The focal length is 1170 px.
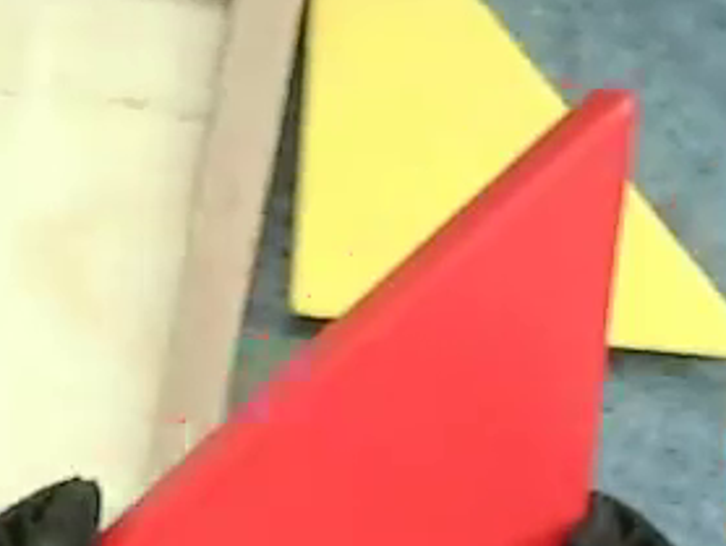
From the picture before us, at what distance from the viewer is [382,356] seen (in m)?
0.11

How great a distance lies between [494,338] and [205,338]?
0.07 metres

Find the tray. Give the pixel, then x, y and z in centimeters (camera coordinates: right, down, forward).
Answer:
[254,171], at (-1.5, -1.4, 16.6)

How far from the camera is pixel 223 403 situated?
0.17 meters

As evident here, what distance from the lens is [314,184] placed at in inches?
6.62

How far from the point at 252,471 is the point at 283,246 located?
0.07 m

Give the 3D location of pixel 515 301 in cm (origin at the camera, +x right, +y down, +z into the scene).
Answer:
(1.4, 0.3, 11.3)

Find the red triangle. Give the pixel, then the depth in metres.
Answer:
(411,536), 0.117 metres

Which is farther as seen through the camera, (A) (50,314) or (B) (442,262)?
(A) (50,314)

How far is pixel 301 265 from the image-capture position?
169 millimetres

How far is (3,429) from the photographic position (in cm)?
17.2

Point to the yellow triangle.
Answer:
[398, 142]

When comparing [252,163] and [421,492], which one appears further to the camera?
[252,163]

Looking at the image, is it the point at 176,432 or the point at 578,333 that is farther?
the point at 176,432

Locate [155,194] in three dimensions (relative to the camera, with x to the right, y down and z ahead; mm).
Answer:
(-31, -12, 172)

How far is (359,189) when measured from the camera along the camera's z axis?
0.17 meters

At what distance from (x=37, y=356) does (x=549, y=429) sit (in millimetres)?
86

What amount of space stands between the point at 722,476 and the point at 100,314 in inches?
3.84

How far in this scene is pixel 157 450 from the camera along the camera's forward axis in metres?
0.17

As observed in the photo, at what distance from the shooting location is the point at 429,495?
0.12 metres
